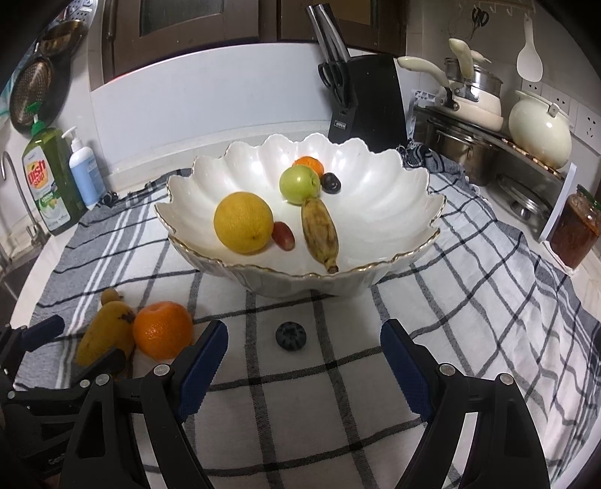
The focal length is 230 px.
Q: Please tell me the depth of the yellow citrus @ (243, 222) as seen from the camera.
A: 18 cm
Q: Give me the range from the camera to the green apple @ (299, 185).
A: 25 cm
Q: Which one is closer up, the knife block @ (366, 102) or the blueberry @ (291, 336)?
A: the blueberry
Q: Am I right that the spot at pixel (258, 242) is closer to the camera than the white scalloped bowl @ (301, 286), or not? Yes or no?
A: no
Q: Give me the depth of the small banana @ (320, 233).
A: 20 cm
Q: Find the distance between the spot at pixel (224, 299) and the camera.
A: 19 cm
